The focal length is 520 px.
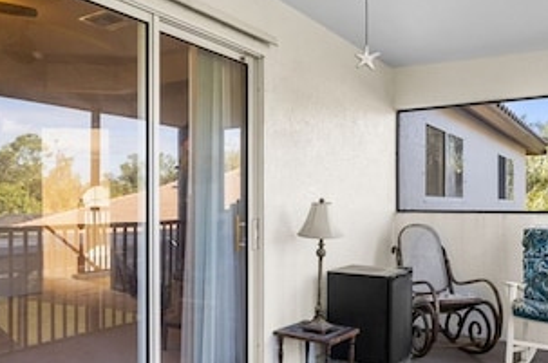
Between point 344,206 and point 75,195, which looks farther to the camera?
point 344,206

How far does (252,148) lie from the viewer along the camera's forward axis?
11.4ft

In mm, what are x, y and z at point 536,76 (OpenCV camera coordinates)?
(2299, -914, 4643)

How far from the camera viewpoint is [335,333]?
3.42 metres

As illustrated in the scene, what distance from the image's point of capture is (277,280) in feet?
11.7

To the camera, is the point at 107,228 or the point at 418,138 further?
the point at 418,138

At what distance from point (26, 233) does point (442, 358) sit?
342 centimetres

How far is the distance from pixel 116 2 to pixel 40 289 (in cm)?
137

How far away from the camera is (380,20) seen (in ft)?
12.9

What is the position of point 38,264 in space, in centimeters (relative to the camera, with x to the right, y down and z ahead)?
(-99, 35, 217)

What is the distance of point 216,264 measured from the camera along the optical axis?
317cm

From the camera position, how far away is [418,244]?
16.2ft

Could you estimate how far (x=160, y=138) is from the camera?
2.74 metres

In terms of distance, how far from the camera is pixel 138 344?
2598 millimetres

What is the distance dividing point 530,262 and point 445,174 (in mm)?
1337

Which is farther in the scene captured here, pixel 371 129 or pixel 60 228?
pixel 371 129

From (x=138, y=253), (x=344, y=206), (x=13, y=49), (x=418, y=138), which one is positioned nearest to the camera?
(x=13, y=49)

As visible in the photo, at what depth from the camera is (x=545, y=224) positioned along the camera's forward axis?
462 centimetres

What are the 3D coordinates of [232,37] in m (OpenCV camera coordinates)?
(-0.26, -0.87, 3.19)

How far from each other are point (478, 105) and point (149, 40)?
3.45 m

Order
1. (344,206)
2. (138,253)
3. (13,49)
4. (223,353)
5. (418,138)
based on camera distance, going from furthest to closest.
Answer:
(418,138)
(344,206)
(223,353)
(138,253)
(13,49)

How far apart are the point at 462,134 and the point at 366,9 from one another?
2.14m

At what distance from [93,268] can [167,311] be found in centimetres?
58
